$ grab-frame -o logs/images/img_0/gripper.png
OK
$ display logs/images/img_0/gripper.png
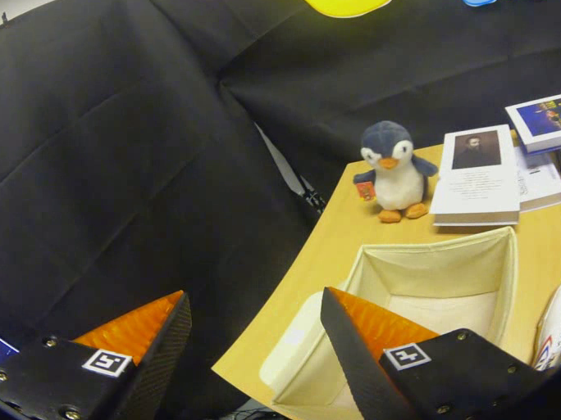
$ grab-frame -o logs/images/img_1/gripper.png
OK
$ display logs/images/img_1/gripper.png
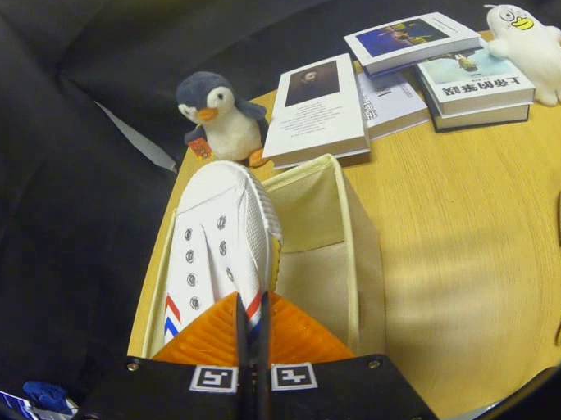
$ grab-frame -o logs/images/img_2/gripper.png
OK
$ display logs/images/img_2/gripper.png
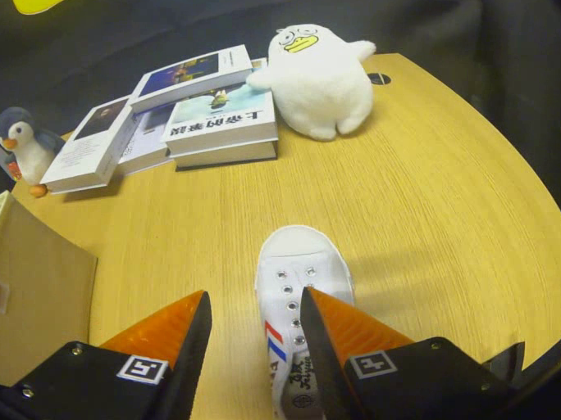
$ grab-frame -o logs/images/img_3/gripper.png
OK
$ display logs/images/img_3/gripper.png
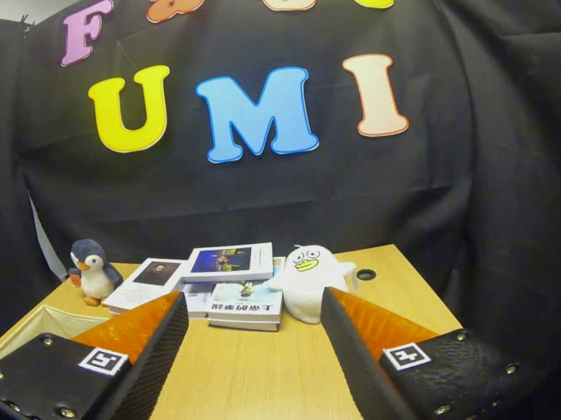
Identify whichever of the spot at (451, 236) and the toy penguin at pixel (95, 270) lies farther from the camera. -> spot at (451, 236)
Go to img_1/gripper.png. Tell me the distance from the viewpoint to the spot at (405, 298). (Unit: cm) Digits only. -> 28
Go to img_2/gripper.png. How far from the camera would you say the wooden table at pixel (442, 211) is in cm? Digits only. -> 27
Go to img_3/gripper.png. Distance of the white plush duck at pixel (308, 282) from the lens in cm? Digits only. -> 52
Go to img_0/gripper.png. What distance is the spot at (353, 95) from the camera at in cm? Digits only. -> 73
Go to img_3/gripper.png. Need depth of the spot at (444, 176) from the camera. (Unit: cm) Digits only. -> 77
